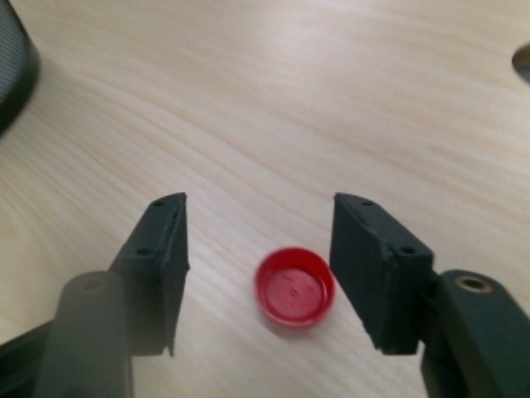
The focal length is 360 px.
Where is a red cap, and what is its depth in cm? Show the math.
Position in the image: (295, 289)
Endpoints: (294, 247), (294, 327)
Span in pixels = 327 - 247 = 80 px
Real span ≈ 3.2 cm
Distance = focal length * real span / span in pixels = 360 * 3.2 / 80 = 14.4 cm
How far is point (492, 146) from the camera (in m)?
0.18
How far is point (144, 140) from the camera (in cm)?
21.9
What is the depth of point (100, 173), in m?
0.21
